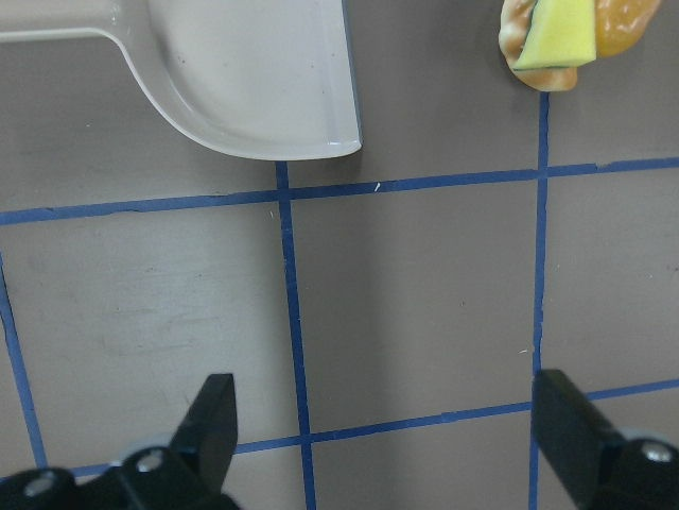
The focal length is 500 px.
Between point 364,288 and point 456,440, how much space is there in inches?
7.54

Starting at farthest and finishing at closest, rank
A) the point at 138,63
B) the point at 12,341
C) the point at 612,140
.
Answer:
the point at 612,140 > the point at 12,341 > the point at 138,63

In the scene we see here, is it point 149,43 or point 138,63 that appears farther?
point 149,43

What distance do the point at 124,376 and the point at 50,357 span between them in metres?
0.063

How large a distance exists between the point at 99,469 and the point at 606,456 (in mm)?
472

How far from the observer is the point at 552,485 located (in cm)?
53.4

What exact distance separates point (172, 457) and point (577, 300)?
1.545 ft

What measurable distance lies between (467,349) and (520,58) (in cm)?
26.3

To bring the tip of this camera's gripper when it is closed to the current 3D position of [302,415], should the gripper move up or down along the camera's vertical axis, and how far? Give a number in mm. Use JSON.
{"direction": "down", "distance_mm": 116}

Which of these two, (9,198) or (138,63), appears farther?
(9,198)

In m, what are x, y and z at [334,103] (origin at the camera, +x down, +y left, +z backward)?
(-0.124, 0.011, -0.410)

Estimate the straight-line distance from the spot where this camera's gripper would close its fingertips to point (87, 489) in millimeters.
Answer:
89

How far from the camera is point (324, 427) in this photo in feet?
1.570

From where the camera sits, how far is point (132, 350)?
0.434 metres

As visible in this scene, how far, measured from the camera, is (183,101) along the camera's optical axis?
1.296ft

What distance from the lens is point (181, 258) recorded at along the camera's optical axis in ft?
1.388

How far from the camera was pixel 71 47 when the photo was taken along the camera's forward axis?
14.83 inches

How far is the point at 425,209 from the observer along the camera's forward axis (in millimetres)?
446

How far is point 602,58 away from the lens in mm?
441

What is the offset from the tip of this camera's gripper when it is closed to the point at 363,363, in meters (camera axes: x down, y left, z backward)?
(0.066, -0.003, -0.311)

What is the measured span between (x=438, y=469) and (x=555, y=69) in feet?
1.287

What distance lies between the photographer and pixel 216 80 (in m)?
0.394

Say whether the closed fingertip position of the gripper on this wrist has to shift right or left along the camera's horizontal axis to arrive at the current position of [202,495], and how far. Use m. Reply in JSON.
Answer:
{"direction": "left", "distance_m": 0.035}

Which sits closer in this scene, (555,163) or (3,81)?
(3,81)

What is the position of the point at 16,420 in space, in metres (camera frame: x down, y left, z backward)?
(0.146, 0.291, -0.432)

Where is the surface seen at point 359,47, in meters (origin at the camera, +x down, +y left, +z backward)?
(-0.170, -0.009, -0.407)

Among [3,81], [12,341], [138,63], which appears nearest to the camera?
[138,63]
